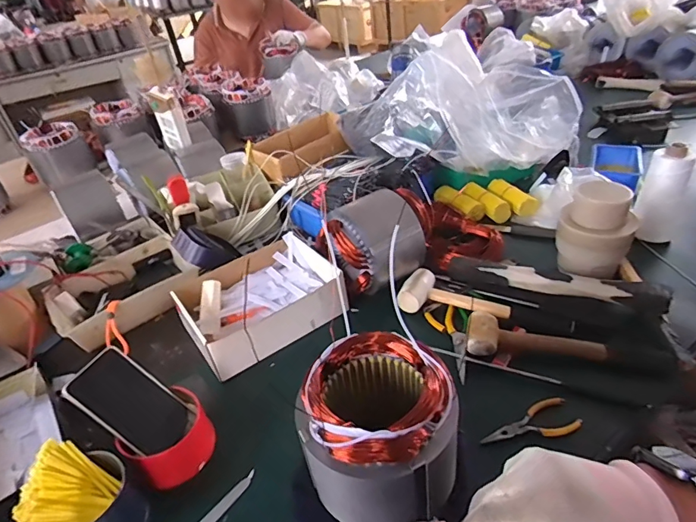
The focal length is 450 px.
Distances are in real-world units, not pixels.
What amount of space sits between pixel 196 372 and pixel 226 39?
197.4 cm

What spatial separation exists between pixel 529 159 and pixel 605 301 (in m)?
0.39

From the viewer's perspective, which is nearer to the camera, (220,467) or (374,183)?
(220,467)

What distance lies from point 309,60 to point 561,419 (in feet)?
4.61

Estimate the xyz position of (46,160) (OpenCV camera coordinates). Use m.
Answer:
(-0.840, -0.281, 1.255)

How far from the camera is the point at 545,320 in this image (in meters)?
0.69

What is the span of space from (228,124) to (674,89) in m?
1.42

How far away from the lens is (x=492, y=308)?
70.5 centimetres

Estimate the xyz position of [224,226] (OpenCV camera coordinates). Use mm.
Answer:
(-258, -73, 942)

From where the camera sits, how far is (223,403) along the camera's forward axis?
2.083 feet

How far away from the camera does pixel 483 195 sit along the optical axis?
3.178 ft

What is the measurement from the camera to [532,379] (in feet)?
2.02

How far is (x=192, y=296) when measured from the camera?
0.75 metres

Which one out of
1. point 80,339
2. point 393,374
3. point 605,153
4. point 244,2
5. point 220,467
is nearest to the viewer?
point 393,374

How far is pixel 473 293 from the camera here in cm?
76.3

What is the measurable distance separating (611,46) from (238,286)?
1763 millimetres

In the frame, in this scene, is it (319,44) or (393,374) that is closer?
(393,374)

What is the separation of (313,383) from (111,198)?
32.09 inches

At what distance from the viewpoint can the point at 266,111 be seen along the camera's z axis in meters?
1.49

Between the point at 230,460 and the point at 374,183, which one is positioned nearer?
the point at 230,460

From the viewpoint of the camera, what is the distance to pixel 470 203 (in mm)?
955

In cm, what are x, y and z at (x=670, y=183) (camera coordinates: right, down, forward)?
(56.2, -13.6, 78.6)

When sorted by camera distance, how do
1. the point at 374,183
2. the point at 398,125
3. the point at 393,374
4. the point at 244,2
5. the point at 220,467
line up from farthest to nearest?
the point at 244,2
the point at 398,125
the point at 374,183
the point at 220,467
the point at 393,374
